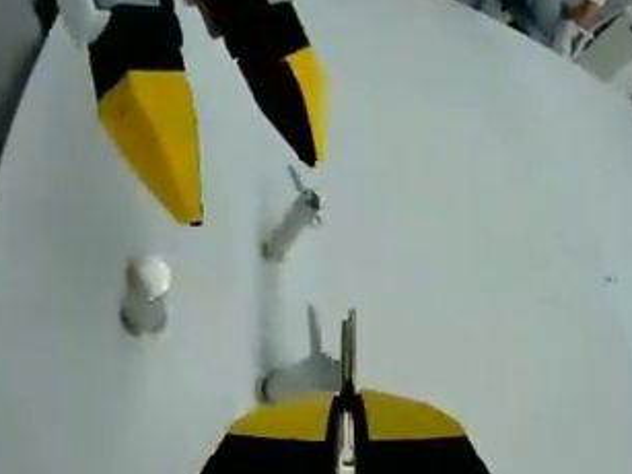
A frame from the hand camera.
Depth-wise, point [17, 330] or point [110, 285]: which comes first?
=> point [17, 330]
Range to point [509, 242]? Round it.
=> 38 cm
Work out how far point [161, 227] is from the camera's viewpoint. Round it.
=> 25 cm
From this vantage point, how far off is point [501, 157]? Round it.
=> 44 cm
